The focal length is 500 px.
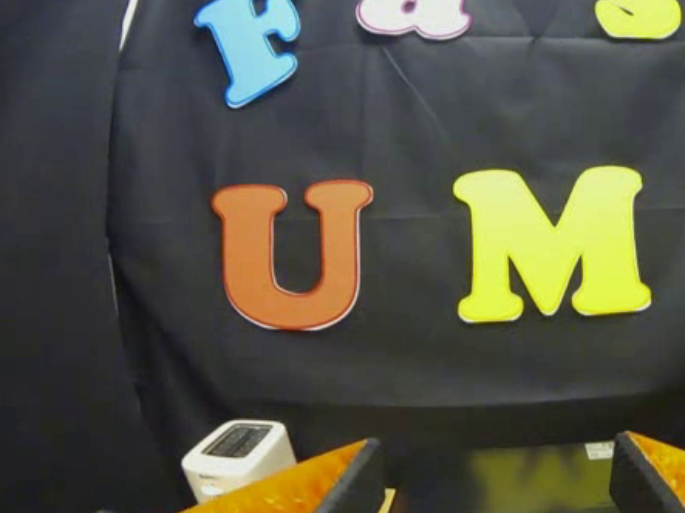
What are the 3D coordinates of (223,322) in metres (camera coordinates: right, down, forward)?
(-0.240, 0.143, 0.947)

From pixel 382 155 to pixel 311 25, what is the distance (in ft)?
1.18

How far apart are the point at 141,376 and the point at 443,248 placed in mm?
726

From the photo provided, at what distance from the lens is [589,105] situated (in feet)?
2.54

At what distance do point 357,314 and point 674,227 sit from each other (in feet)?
1.96

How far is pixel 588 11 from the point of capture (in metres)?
0.77

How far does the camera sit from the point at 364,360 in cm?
85.9

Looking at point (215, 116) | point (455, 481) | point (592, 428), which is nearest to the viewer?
point (455, 481)

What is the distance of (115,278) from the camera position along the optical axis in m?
0.99

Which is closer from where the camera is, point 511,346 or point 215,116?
point 511,346

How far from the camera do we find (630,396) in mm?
719

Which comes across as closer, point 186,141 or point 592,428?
point 592,428

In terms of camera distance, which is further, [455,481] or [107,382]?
[107,382]

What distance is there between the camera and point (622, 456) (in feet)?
0.40

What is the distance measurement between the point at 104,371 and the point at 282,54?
0.81 m

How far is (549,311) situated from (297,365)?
0.47 metres

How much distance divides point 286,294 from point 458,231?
34.1 centimetres

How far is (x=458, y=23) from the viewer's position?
0.84 metres

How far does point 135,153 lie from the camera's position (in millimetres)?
963

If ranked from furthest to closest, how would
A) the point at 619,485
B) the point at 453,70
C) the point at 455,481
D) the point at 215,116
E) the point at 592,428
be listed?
1. the point at 215,116
2. the point at 453,70
3. the point at 592,428
4. the point at 455,481
5. the point at 619,485

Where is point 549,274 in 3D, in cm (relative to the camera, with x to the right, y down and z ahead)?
(35.1, 3.7, 78.8)

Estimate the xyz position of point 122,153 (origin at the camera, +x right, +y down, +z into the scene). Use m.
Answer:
(-0.486, -0.229, 0.963)

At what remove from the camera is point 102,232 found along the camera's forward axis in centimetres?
94.5
